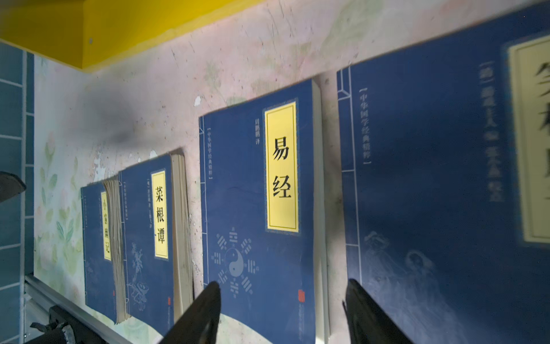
Query: If something struck the navy book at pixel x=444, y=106 on its right as seen in the photo, would the navy book move toward the middle or the edge of the frame?
Result: the middle
Query: Relative to the navy book, is a leftward gripper move in the camera view a move away from or toward it?
Result: away from
